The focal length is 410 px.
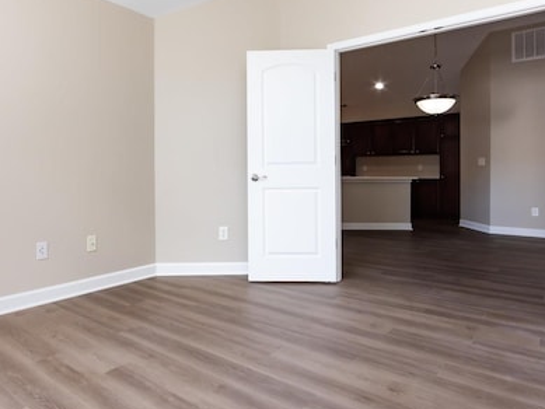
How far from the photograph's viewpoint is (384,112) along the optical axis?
30.1ft

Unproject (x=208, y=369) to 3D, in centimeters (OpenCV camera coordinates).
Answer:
(-32, 79, 200)

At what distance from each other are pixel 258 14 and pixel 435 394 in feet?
10.7

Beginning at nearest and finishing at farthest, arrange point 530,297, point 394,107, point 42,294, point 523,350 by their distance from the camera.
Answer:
point 523,350 → point 42,294 → point 530,297 → point 394,107

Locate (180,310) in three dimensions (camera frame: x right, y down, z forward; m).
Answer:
(-0.65, 0.72, 2.82)

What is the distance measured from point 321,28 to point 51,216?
275cm

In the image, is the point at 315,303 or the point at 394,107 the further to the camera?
the point at 394,107

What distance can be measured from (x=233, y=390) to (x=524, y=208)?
5.91m

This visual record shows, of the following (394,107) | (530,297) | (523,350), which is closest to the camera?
(523,350)

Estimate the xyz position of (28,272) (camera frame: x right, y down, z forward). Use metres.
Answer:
(-1.77, 0.50, 2.77)

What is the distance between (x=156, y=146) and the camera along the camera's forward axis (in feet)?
12.1

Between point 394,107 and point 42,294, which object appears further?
point 394,107

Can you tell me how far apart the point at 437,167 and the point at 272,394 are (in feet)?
26.4

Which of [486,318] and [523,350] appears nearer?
[523,350]

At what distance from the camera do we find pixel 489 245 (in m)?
5.59

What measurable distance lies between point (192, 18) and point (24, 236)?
2402 millimetres

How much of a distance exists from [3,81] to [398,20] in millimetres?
2943

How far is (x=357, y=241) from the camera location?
5814 mm

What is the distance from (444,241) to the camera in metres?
5.86

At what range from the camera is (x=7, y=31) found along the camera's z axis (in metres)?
2.52

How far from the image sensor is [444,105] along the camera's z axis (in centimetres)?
636

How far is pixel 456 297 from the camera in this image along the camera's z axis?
131 inches

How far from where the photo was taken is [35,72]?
106 inches
